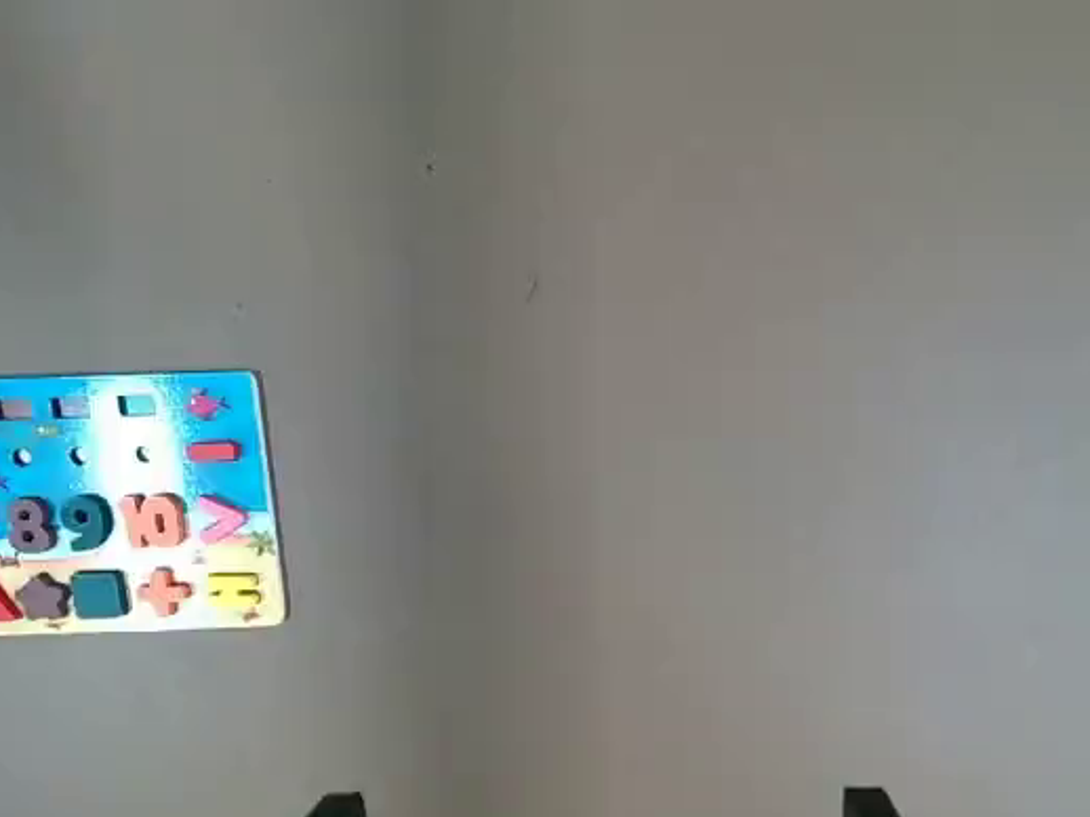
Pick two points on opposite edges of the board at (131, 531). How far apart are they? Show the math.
True size ≈ 17.8 cm
Endpoints: (127, 375), (134, 630)
Apparent size = sqrt((134 - 127)^2 + (630 - 375)^2) = 255 px
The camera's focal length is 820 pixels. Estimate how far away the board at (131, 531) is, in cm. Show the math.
Distance = focal length * true size / apparent size = 820 * 17.8 / 255 = 57.2 cm
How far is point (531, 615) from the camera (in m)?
0.578
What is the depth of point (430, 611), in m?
0.577
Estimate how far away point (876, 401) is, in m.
0.551
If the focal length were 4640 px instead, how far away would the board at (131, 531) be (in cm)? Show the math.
Distance = focal length * true size / apparent size = 4640 * 17.8 / 255 = 323.9 cm
